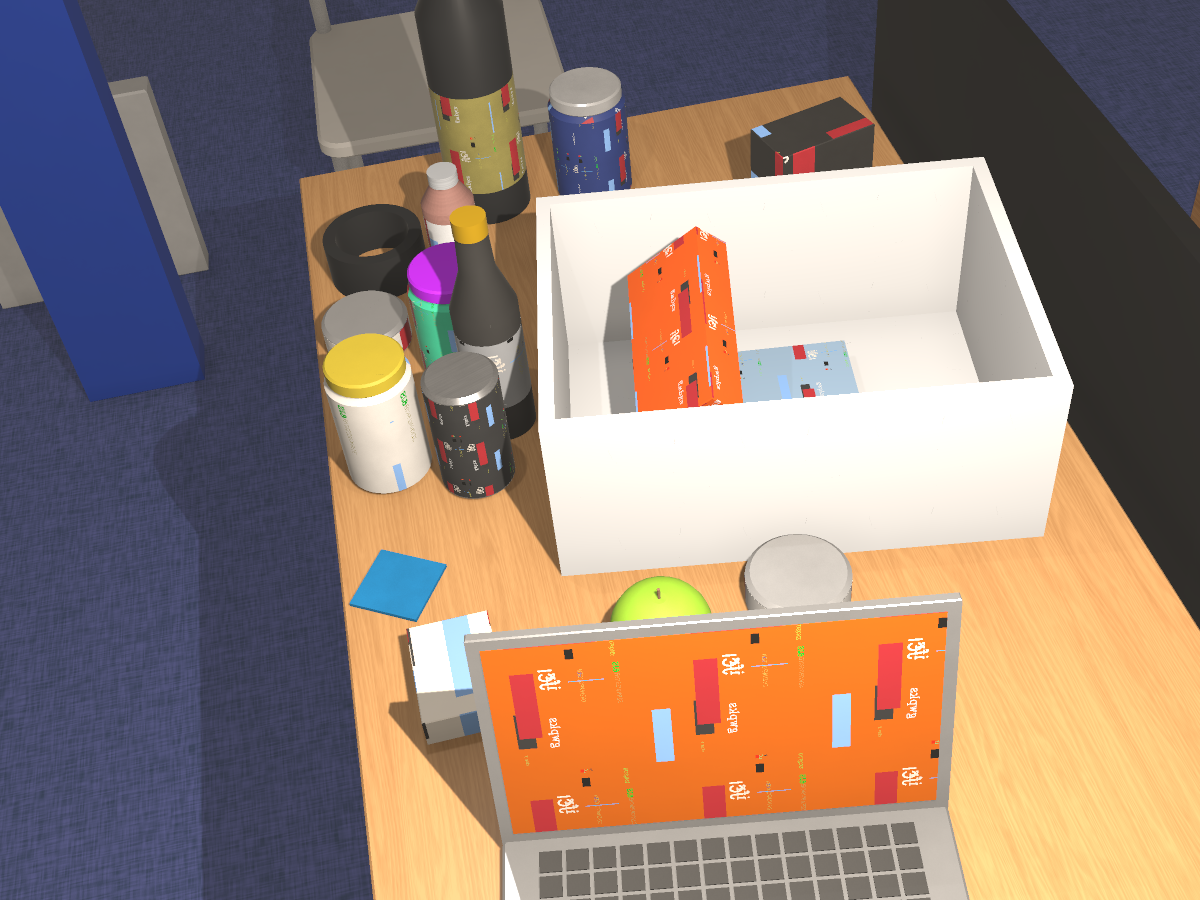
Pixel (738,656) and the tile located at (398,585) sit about 0.4 metres from each other.
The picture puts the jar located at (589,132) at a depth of 1.5 metres.
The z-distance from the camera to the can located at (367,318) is 1.4 metres.
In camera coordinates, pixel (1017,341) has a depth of 1.2 metres.
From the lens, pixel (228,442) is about 2.6 metres away.
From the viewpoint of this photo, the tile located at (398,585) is 1.2 metres away.
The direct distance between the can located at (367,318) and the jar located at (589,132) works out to 0.3 metres.
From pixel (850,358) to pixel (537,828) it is 0.6 metres.
